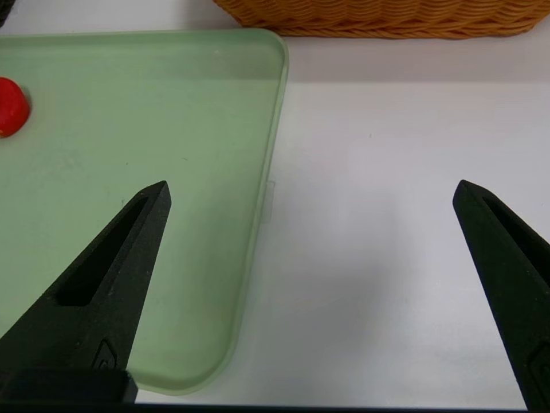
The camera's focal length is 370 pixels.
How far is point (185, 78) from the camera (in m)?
0.306
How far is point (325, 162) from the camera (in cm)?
25.8
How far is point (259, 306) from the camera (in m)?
0.230
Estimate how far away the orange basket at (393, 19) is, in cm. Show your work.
Physical span ≈ 21.2 cm
Opposite edges: (236, 19), (541, 19)
Apparent span = 541 − 236 = 305 px
Distance from the camera = focal length × physical span / apparent span = 370 × 21.2 / 305 = 25.7 cm
